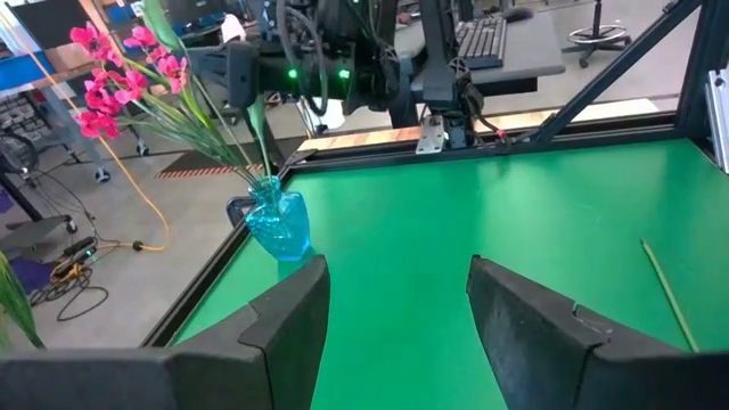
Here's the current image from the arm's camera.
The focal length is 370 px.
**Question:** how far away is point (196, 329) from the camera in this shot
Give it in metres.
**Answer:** Approximately 0.494 metres.

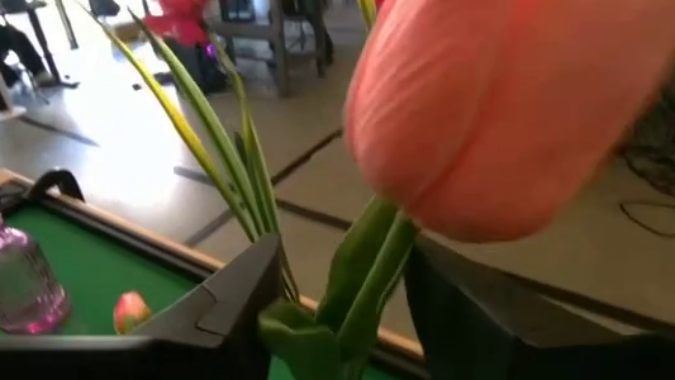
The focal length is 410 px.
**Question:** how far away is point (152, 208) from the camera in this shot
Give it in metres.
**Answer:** Approximately 2.046 metres.

